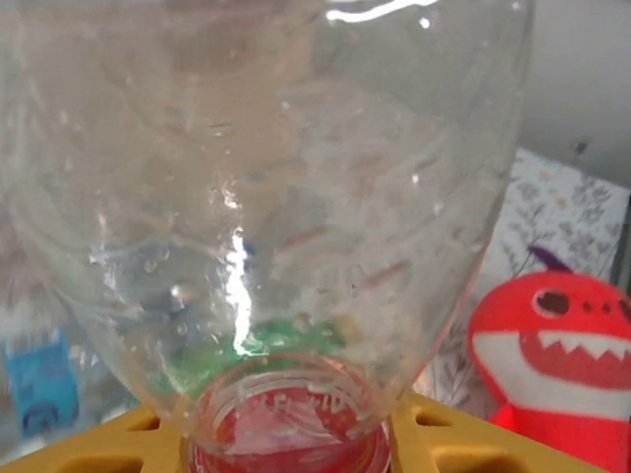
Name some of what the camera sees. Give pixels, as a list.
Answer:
- clear bottle [237,197]

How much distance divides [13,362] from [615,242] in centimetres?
54.2

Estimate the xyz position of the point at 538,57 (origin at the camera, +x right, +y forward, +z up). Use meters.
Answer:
(0.283, 0.701, 0.229)

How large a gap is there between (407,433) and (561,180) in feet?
1.953

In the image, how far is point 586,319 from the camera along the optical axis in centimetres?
37.4

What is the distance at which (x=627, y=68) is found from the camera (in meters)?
0.658

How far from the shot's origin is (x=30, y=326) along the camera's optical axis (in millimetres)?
429

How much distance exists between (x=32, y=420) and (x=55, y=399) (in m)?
0.018

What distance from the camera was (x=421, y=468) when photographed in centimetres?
6.8

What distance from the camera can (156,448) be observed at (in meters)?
0.071

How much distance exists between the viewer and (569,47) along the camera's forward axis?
0.674m

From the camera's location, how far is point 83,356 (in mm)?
357

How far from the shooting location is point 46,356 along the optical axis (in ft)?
1.108

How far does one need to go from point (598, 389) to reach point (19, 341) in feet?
1.228

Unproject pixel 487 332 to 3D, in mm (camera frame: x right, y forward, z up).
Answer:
(121, 392, -67)
